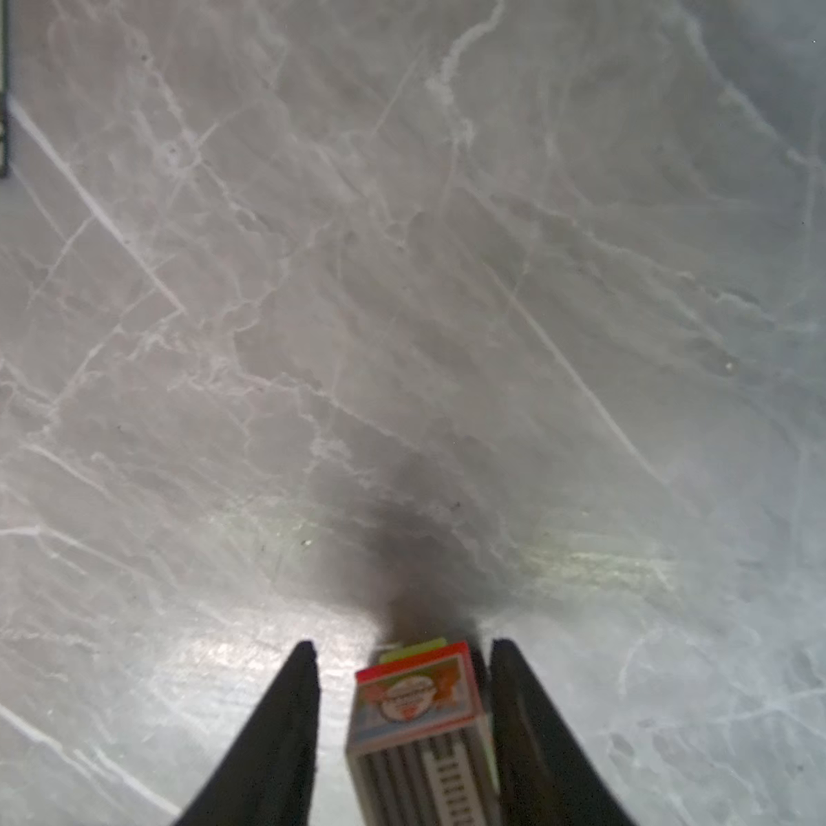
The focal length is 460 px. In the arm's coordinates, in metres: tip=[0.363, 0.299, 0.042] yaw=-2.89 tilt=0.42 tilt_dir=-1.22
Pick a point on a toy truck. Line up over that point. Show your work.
Toy truck: pixel (420, 721)
Where the gripper would land: (412, 604)
Gap right in the picture ≈ 0.003 m
Gap up in the picture ≈ -0.010 m
Picture right, in the arm's axes = (cos(yaw), sin(yaw)) = (cos(-2.89), sin(-2.89)) = (-0.969, -0.249)
Picture up, in the arm's axes = (-sin(yaw), cos(yaw)) = (0.249, -0.969)
Move = gap right × picture right + gap up × picture up = 0.003 × (-0.969, -0.249) + (-0.010) × (0.249, -0.969) = (-0.005, 0.009) m
Target = tip + move = (0.363, 0.299) + (-0.005, 0.009) = (0.358, 0.308) m
Length of the move = √((-0.005)² + 0.009²) = 0.010 m
Lined up already (within 0.02 m)? 0.010 < 0.02, so yes
